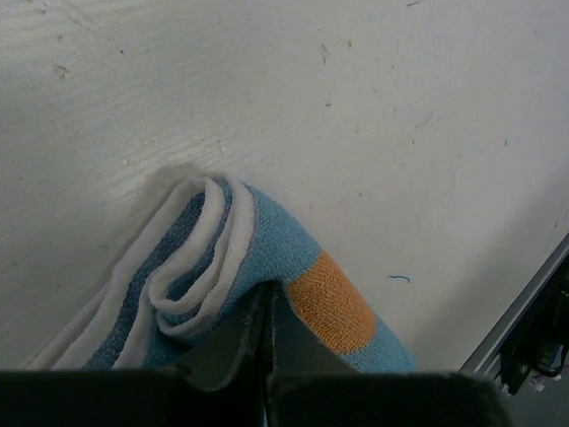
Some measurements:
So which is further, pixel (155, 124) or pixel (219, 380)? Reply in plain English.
In this photo, of pixel (155, 124) and pixel (219, 380), the more distant one is pixel (155, 124).

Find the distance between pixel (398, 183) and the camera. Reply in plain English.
The camera is separated from pixel (398, 183) by 21.0cm.

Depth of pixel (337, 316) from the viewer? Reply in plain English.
The z-distance from the camera to pixel (337, 316) is 15.2cm.

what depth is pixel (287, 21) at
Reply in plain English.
The distance from the camera to pixel (287, 21) is 14.7cm.

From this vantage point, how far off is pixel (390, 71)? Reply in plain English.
The distance between the lens and pixel (390, 71) is 18.7cm.

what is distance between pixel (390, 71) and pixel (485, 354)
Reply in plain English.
Between pixel (390, 71) and pixel (485, 354), the distance is 27.8cm.

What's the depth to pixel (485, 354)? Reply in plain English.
The distance between the lens and pixel (485, 354) is 34.2cm.

